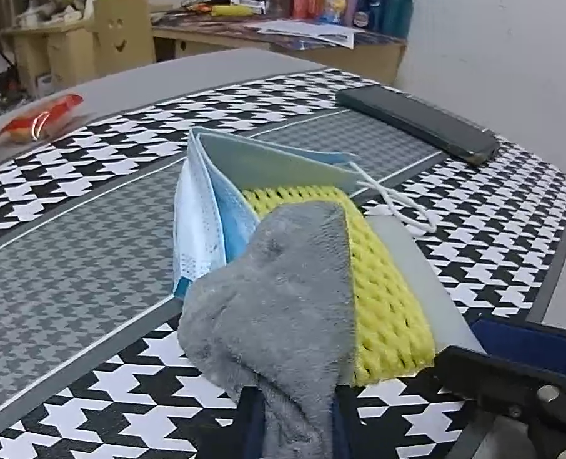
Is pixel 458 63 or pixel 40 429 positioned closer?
pixel 40 429

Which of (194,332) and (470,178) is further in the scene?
(470,178)

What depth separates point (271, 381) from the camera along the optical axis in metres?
0.105

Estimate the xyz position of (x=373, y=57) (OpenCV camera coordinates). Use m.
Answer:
(0.237, -0.476, 0.950)

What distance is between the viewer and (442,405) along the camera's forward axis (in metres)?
0.125

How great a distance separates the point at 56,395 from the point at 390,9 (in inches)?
46.01

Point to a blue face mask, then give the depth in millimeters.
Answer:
(204, 213), 158 millimeters

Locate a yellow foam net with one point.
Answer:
(378, 287)

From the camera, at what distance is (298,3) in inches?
40.59

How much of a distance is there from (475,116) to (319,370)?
3.609 ft

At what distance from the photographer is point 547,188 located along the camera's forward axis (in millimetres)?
301

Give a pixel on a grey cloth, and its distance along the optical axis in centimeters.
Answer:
(273, 300), 11.5 centimeters

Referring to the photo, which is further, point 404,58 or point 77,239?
point 404,58

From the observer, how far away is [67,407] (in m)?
0.113

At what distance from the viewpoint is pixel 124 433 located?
0.108 metres

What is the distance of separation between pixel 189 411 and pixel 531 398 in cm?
11.3

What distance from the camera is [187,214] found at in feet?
0.533

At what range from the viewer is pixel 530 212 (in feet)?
0.835

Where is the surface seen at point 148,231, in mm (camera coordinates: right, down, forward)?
(-70, -1, 194)

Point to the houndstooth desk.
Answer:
(10,251)

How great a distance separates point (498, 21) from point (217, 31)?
0.724 metres
